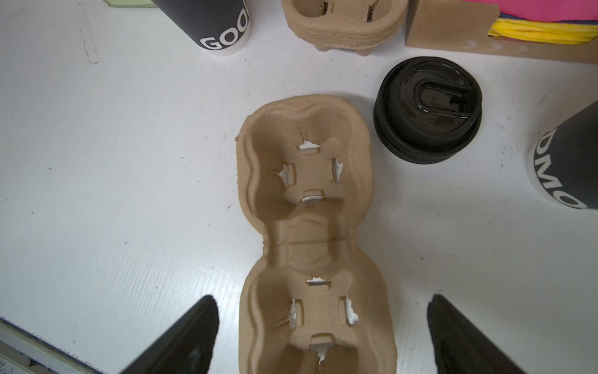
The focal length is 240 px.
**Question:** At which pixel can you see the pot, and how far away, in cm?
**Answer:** not in view

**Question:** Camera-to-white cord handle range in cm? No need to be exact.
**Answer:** not in the image

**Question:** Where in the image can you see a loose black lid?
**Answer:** (x=428, y=109)

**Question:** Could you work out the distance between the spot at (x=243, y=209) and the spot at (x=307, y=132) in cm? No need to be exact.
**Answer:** 8

